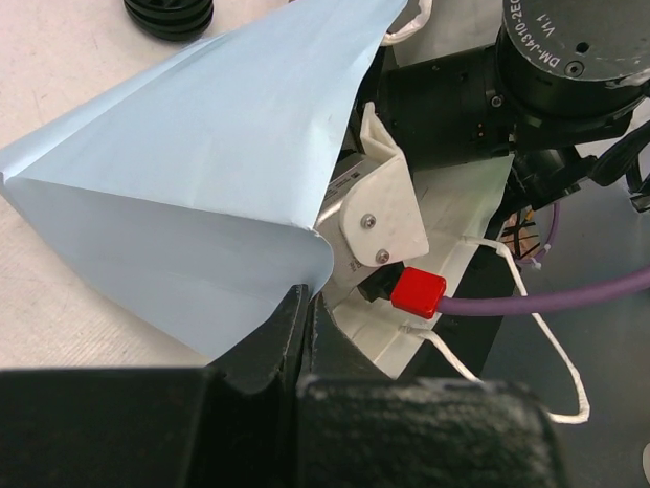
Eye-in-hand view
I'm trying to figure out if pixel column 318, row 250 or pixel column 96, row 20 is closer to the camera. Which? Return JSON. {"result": "pixel column 318, row 250"}
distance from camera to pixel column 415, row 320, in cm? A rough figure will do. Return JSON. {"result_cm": 21}
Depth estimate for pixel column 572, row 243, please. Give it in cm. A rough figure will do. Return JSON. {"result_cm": 60}
